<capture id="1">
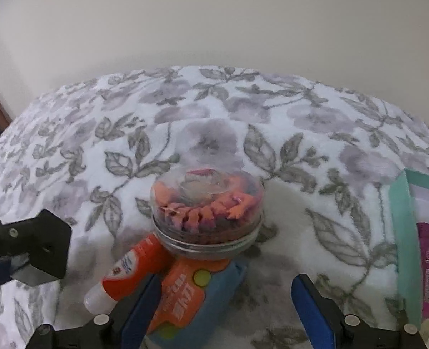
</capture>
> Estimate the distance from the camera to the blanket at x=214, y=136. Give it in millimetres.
Maybe 209 mm.
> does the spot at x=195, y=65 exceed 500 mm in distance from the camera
no
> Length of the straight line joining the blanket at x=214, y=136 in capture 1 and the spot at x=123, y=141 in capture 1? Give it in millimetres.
Around 98 mm.
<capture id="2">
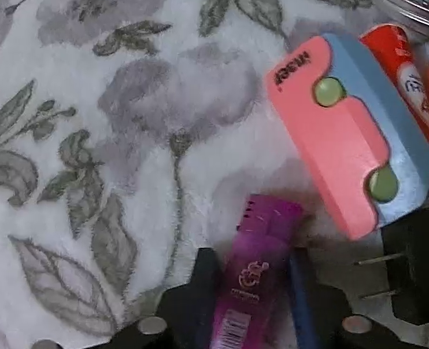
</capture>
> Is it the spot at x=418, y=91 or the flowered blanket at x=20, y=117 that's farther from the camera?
I think the flowered blanket at x=20, y=117.
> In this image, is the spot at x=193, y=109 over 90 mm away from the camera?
yes
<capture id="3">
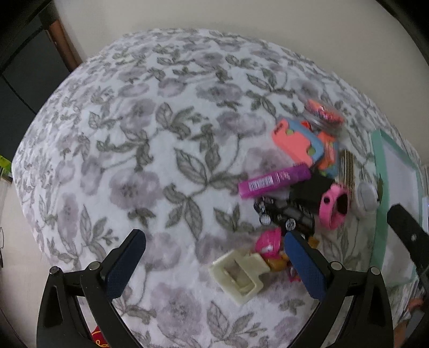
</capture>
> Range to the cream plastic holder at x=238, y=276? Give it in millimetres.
154 mm or so.
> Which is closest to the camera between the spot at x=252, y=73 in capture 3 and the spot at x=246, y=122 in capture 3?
the spot at x=246, y=122 in capture 3
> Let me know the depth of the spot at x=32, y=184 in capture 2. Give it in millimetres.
Close to 139 mm.
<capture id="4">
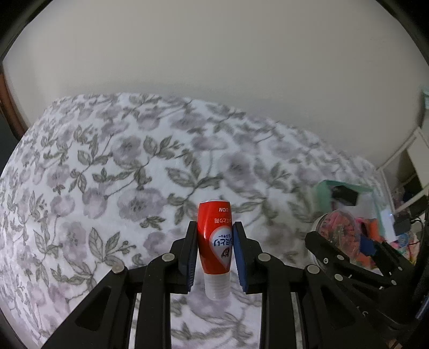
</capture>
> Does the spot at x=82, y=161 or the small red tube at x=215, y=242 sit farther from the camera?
The more distant is the spot at x=82, y=161.
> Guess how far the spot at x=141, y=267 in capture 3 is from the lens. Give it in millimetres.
Maybe 156 mm.
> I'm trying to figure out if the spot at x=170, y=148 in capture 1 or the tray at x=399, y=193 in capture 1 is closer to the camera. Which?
The tray at x=399, y=193 in capture 1.
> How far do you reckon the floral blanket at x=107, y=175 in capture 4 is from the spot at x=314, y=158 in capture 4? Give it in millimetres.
roughly 428 mm
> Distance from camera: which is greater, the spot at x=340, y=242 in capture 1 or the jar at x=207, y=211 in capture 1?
The spot at x=340, y=242 in capture 1 is more distant.
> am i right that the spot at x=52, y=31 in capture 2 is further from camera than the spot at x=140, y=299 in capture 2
yes
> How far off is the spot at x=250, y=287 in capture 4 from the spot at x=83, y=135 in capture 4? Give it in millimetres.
401 mm or so.
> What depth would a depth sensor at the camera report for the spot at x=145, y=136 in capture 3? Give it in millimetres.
The spot at x=145, y=136 in capture 3 sits about 206 mm away.
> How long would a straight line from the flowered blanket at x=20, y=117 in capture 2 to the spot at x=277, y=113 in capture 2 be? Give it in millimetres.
Somewhere around 117 mm.
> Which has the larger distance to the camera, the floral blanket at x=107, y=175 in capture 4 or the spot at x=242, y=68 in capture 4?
It would be the spot at x=242, y=68 in capture 4.
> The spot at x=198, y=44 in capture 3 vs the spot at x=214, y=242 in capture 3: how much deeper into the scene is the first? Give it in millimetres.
Roughly 126 mm farther from the camera.
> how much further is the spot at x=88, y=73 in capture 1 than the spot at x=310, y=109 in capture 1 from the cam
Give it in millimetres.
The spot at x=88, y=73 in capture 1 is farther by 207 mm.
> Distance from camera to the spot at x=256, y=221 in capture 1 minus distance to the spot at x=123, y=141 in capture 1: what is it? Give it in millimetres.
Roughly -104 mm.
